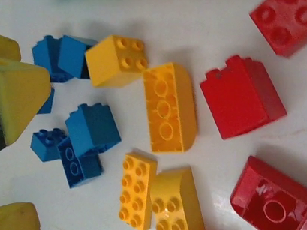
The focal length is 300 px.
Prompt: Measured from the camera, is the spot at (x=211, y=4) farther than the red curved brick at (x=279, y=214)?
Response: yes

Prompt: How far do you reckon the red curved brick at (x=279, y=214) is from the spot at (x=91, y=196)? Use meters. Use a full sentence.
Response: The vector from the red curved brick at (x=279, y=214) to the spot at (x=91, y=196) has a length of 0.213m.

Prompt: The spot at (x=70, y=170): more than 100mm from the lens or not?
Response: yes

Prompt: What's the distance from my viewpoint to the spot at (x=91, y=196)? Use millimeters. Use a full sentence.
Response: In this image, the depth of the spot at (x=91, y=196) is roughly 322mm.

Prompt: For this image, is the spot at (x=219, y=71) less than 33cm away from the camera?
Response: yes

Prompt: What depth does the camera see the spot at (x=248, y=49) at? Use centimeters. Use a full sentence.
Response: Seen from the camera, the spot at (x=248, y=49) lies at a depth of 18.9cm.

